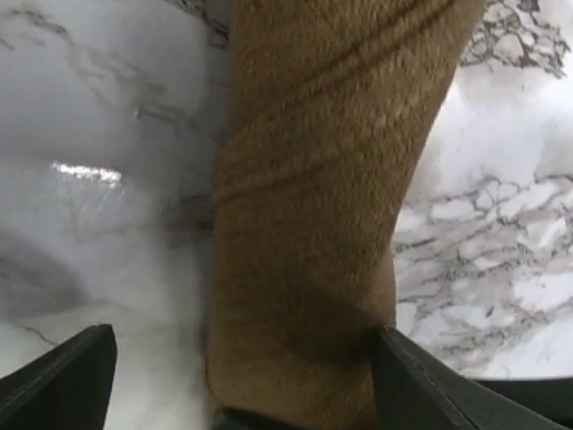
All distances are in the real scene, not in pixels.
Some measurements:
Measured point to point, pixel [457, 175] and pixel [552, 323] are 17 centimetres apart.
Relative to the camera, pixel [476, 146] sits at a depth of 22 centimetres.
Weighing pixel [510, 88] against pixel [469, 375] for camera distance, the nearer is pixel [510, 88].
